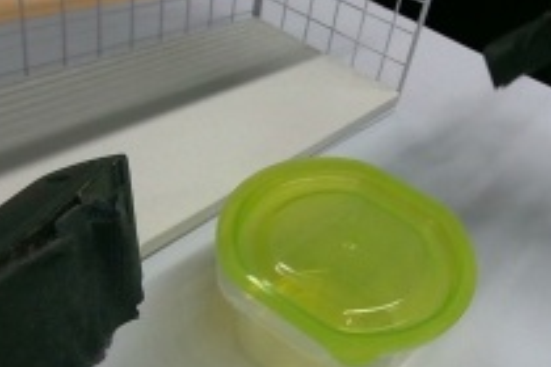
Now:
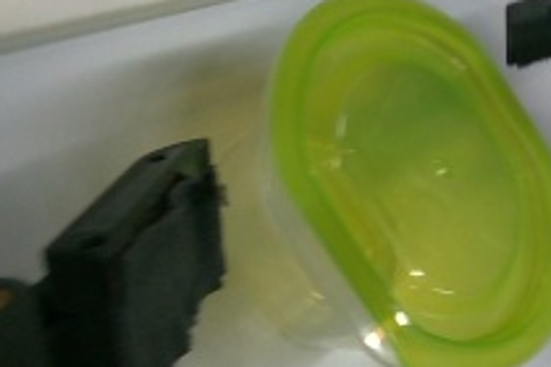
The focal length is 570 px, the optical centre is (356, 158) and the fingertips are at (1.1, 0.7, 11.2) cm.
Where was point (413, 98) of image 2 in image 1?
[326, 214]
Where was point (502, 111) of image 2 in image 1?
[393, 191]
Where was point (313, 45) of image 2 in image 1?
[234, 215]
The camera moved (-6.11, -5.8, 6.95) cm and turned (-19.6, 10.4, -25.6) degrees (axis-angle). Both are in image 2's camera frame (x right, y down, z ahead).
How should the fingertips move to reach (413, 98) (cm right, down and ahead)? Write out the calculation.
In image 1: (326, 214)
Lens distortion: small
With the camera's turn undone = (326, 214) rotated by (19.6, -10.4, 25.6) degrees = (242, -23)
Shift in x = 242 - 413 = -171 px
Pixels from centre = 242 - 356 = -114 px
Depth = (focal length * move right - pixels from centre * move ahead) / shift = (570 * (-6.11) - (-114) * 6.95) / (-171) = (-3482.7 - (-792.3)) / (-171) = -2690.4 / (-171) = 15.7 cm
Right of the camera = (x - centre x) * depth / focal length = (413 - 356) * 15.7 / 570 = 1.6 cm
Down from the camera = (y - centre y) * depth / focal length = (98 - 158) * 15.7 / 570 = -1.7 cm
From the fingertips = (right, down, depth) - fingertips = (1.6, -1.7, 15.7) - (1.1, 0.7, 11.2) = (0.5, -2.4, 4.5) cm
Between the fingers? no
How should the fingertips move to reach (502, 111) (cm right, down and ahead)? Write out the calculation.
In image 1: (393, 191)
Lens distortion: small
With the camera's turn undone = (393, 191) rotated by (19.6, -10.4, 25.6) degrees = (317, -13)
Shift in x = 317 - 502 = -185 px
Pixels from centre = 317 - 356 = -39 px
Depth = (focal length * move right - pixels from centre * move ahead) / shift = (570 * (-6.11) - (-39) * 6.95) / (-185) = (-3482.7 - (-271.05)) / (-185) = -3211.65 / (-185) = 17.4 cm
Right of the camera = (x - centre x) * depth / focal length = (502 - 356) * 17.4 / 570 = 4.5 cm
Down from the camera = (y - centre y) * depth / focal length = (111 - 158) * 17.4 / 570 = -1.4 cm
From the fingertips = (right, down, depth) - fingertips = (4.5, -1.4, 17.4) - (1.1, 0.7, 11.2) = (3.4, -2.1, 6.2) cm
Between the fingers? no
